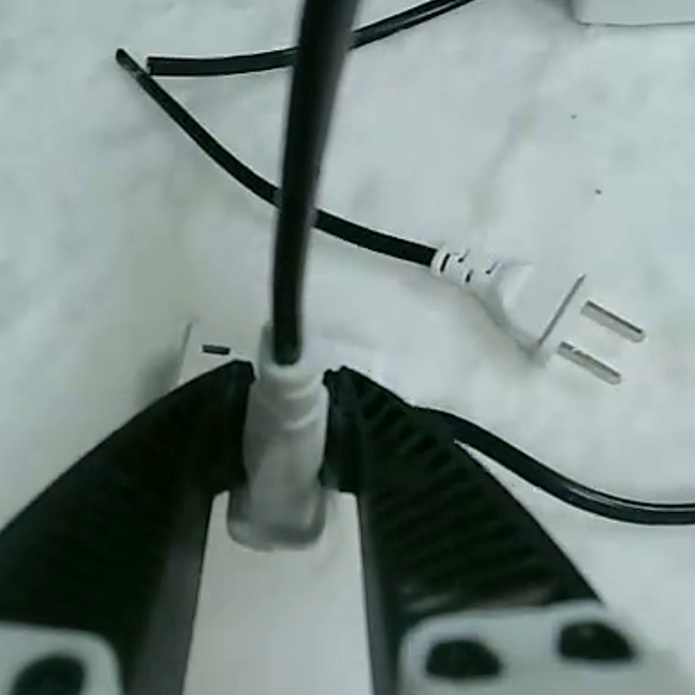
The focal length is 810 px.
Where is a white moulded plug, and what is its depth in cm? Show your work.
Position in the image: (277, 475)
Opposite edges: (243, 435), (324, 449)
Span in pixels = sqrt((324 - 243)**2 + (449 - 435)**2) = 82 px
True span ~ 1.3 cm
Depth = focal length * true span / span in pixels = 810 * 1.3 / 82 = 12.8 cm
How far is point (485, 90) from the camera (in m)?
0.238
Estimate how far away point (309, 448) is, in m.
0.125
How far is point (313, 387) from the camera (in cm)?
12.1
